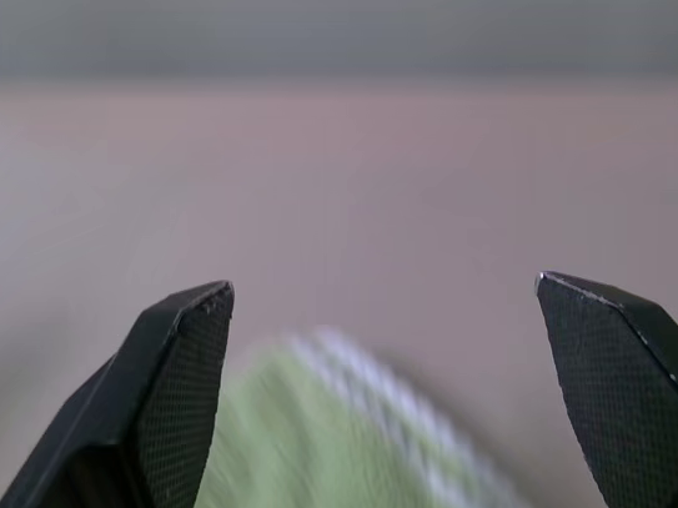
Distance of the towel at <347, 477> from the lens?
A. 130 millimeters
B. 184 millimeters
B.
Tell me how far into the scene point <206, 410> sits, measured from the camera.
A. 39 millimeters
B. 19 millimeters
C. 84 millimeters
C.
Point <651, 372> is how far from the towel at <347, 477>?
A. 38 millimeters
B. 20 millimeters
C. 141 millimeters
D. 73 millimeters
C.
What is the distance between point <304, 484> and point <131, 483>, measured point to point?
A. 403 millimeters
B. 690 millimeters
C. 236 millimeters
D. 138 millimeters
D.
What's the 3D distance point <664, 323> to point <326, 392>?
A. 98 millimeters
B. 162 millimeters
B.
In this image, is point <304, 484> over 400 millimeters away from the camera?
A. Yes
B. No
B.
